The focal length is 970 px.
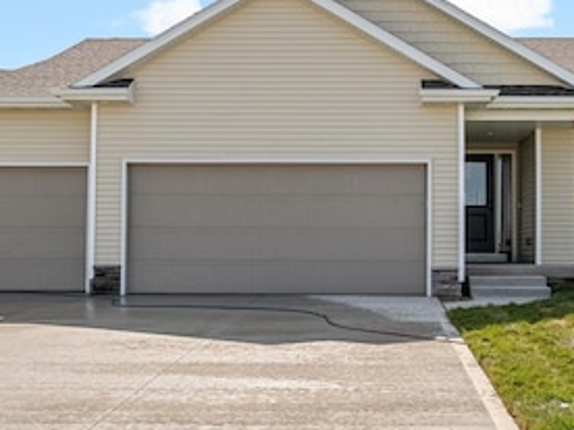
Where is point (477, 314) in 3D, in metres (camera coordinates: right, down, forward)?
(2.51, 1.31, 12.67)

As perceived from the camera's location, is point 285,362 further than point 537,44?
No

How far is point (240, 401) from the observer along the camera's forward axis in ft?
25.7

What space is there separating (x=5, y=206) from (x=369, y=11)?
7187mm

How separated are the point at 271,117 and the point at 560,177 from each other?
208 inches

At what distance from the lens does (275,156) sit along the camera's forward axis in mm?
15456

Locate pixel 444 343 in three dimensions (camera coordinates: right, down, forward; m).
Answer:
(1.73, 1.42, 10.63)

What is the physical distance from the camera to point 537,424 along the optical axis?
6.66 m

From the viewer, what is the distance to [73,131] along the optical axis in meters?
16.8

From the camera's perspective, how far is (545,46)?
20.5 metres

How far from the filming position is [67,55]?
65.8 feet

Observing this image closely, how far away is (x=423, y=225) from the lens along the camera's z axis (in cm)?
1521

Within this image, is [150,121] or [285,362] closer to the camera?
[285,362]

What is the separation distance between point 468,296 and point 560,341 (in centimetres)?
519

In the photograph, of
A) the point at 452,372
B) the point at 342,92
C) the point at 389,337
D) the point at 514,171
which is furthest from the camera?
the point at 514,171

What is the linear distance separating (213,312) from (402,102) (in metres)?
4.54

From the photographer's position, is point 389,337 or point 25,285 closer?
point 389,337

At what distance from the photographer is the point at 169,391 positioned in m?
8.28

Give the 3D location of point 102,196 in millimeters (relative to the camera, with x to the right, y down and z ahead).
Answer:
(-2947, -312, 15865)

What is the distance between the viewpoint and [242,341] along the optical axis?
1087 centimetres

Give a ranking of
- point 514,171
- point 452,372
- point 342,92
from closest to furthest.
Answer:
1. point 452,372
2. point 342,92
3. point 514,171

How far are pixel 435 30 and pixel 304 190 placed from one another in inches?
152

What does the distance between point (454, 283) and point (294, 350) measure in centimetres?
542
